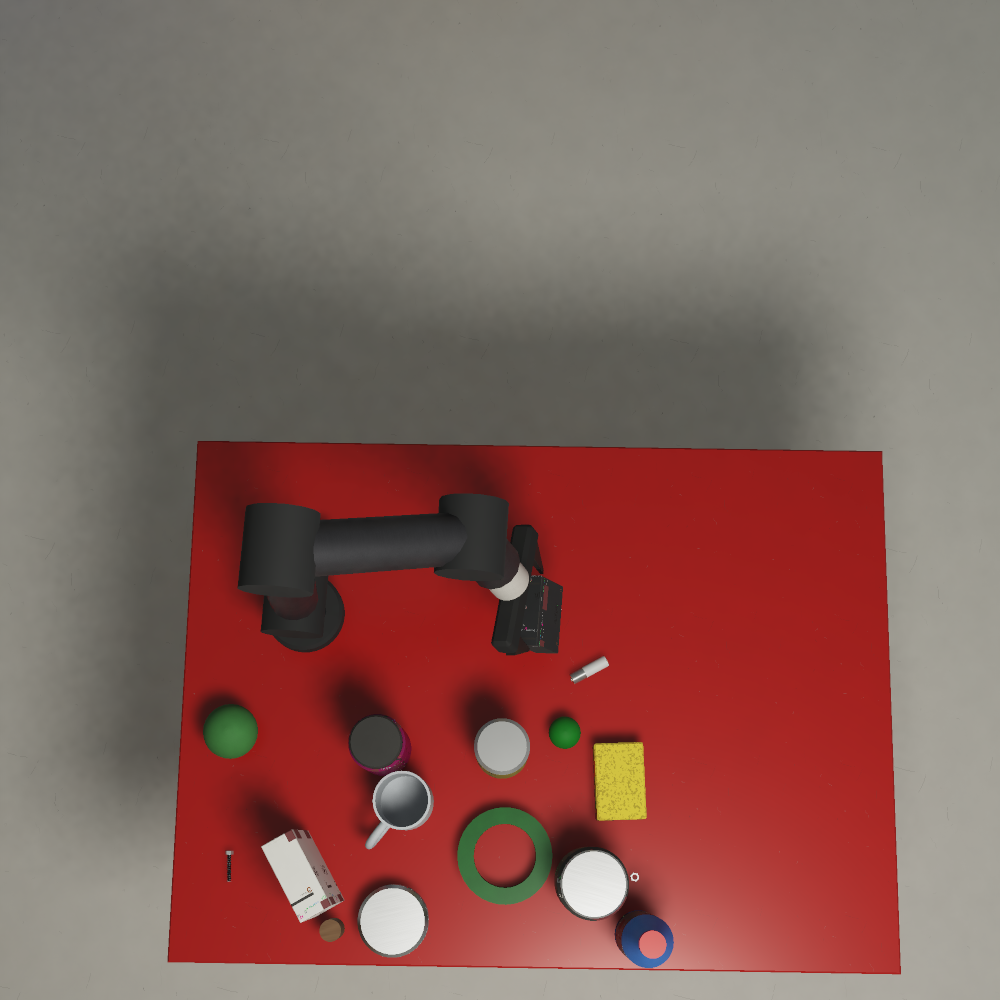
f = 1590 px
Prompt: Estimate the ball seen at [230, 731]'s real width, not how big it looks in the image. Report lengths in meters. Reply in plain English.
Response: The width of the ball seen at [230, 731] is 0.06m.

Prompt: I'm curious how wide the can seen at [393, 920] is. Report lengths in meters. Reply in plain English.
Response: The estimated width of the can seen at [393, 920] is 0.08m.

Prompt: Measure how far the ball seen at [230, 731] and the can seen at [393, 920] are from each other. Report lengths in meters. Reply in plain English.
Response: The segment joining the ball seen at [230, 731] and the can seen at [393, 920] has a length of 0.30m.

Prompt: Estimate the jar seen at [379, 744]'s real width, not how big it looks in the image. Report lengths in meters. Reply in plain English.
Response: A gripper closing on the jar seen at [379, 744] needs an opening of about 0.06m.

Prompt: Report the depth value at the mug seen at [400, 804]. Report lengths in meters. Reply in plain English.
Response: From the viewpoint of this photo, the mug seen at [400, 804] is 1.96m away.

